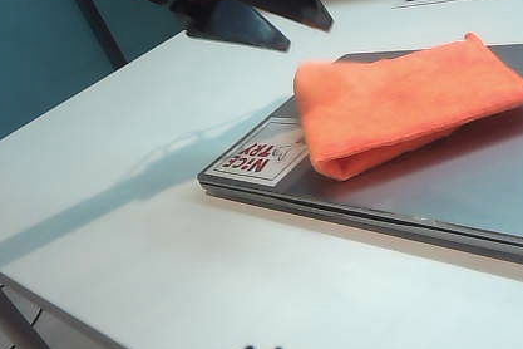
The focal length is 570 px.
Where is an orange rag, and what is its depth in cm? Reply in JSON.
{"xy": [370, 113], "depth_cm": 42.5}
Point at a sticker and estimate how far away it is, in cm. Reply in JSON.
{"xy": [274, 151], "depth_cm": 47.6}
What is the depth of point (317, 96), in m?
0.469
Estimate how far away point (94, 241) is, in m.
0.495
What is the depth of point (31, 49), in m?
2.754
